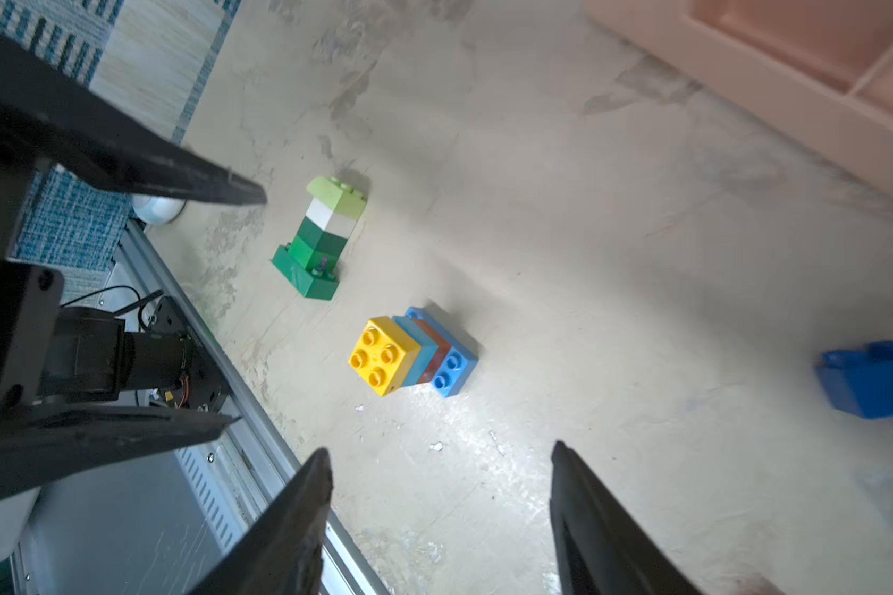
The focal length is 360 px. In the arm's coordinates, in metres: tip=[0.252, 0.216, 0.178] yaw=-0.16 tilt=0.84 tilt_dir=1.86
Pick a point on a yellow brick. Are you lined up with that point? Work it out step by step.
Yellow brick: at (385, 351)
Going straight down, the gripper lands at: (553, 421)
Gap right in the image: about -0.081 m
Gap up in the image: about 0.041 m
Image right, in the arm's axes = (cos(yaw), sin(yaw)) = (cos(-0.16), sin(-0.16)) = (0.987, -0.159)
Image up, in the arm's axes = (-sin(yaw), cos(yaw)) = (0.159, 0.987)
Move = gap right * image right + gap up * image up = -0.081 * (0.987, -0.159) + 0.041 * (0.159, 0.987) = (-0.073, 0.053) m
New position = tip + move = (0.252, 0.216) + (-0.073, 0.053) = (0.179, 0.269) m
Distance to move = sqrt((-0.073)^2 + 0.053^2) = 0.090 m
Lined up (within 0.02 m)? 0.090 >= 0.02, so no
